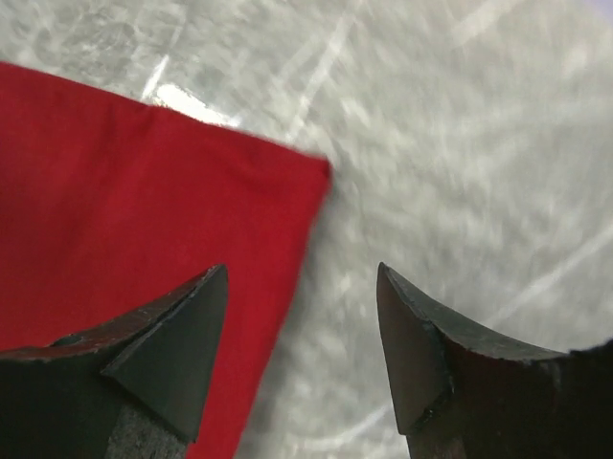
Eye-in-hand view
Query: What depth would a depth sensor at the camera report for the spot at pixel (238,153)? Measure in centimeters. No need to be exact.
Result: 23 cm.
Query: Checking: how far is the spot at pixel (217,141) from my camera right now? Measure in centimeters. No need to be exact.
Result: 24 cm.
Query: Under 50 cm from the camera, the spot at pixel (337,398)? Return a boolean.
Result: True
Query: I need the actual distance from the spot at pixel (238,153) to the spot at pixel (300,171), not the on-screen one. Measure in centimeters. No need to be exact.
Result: 4 cm.
